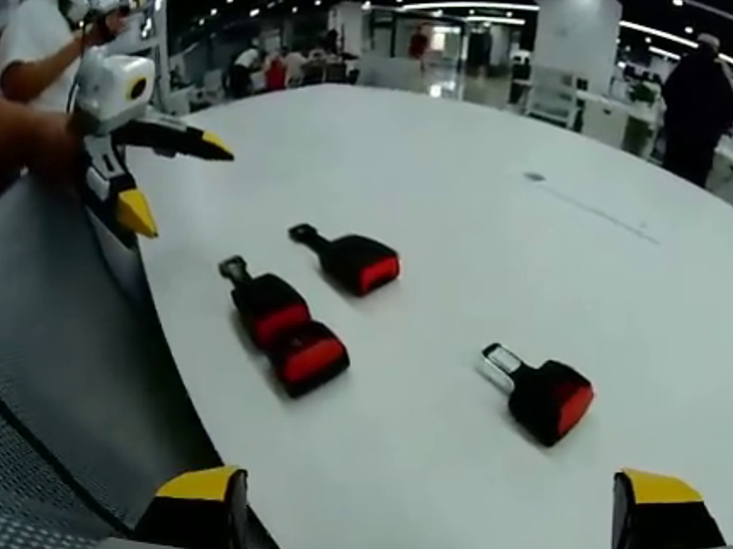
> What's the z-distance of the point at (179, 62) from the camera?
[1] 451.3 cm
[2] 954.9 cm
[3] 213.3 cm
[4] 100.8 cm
1
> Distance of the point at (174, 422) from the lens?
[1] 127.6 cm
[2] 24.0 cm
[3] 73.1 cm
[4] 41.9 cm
2
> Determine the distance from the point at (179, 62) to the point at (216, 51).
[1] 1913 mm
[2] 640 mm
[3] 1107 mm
2
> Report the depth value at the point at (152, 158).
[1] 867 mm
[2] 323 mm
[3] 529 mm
1
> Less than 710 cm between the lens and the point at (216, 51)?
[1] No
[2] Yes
2
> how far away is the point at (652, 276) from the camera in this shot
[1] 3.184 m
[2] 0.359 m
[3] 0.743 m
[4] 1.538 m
2
